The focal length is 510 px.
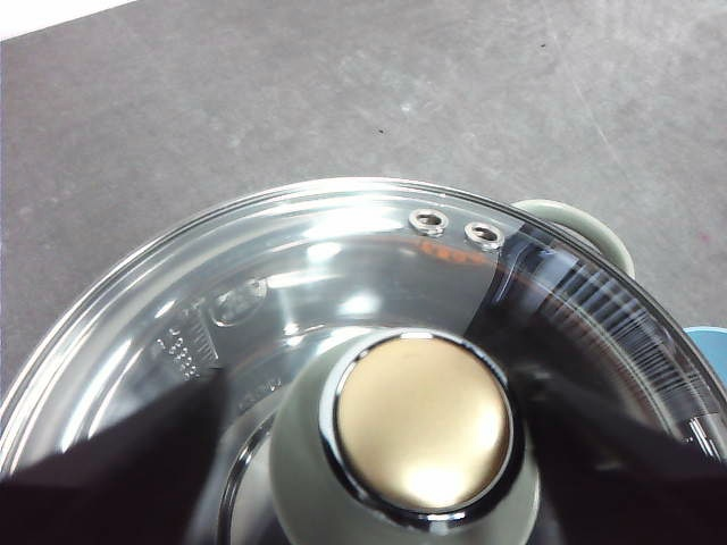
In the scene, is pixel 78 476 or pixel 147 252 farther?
pixel 147 252

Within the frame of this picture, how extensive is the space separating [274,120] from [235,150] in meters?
0.046

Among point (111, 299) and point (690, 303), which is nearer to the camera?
point (111, 299)

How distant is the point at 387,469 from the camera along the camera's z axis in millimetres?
106

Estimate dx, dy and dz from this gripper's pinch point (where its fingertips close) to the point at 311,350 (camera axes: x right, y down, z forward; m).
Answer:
(-0.027, 0.007, 0.096)

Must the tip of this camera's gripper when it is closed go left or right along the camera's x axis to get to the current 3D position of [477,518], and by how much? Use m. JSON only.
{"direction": "right", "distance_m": 0.022}

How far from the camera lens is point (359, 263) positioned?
219mm

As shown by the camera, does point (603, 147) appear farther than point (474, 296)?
Yes

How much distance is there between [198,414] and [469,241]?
5.43 inches

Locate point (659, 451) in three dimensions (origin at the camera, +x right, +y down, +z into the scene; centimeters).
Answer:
(4.7, 2.9, 8.5)

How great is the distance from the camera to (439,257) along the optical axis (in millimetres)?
217

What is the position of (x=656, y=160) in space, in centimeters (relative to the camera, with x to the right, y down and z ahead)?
(24.2, -9.6, 44.2)

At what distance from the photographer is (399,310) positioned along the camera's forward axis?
0.225 metres

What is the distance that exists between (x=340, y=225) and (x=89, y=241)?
228 millimetres

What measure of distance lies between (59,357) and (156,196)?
0.758 ft

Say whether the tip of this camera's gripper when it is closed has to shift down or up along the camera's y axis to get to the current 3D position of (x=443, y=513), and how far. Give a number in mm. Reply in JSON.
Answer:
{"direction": "down", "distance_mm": 21}

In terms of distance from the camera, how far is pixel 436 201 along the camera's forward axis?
22.0 centimetres

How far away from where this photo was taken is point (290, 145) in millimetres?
419

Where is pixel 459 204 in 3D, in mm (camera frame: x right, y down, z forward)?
(37, -29, 219)

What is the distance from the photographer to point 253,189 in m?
0.391

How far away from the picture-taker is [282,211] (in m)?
0.213

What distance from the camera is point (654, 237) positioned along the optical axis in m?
0.396

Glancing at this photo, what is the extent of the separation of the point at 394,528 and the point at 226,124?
38.7 centimetres

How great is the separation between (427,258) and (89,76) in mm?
391

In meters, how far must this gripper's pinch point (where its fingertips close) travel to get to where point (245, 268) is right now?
0.094

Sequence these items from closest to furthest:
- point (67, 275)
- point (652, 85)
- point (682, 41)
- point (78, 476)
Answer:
point (78, 476), point (67, 275), point (652, 85), point (682, 41)

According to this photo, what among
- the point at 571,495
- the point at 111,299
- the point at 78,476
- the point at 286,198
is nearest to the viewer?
the point at 78,476
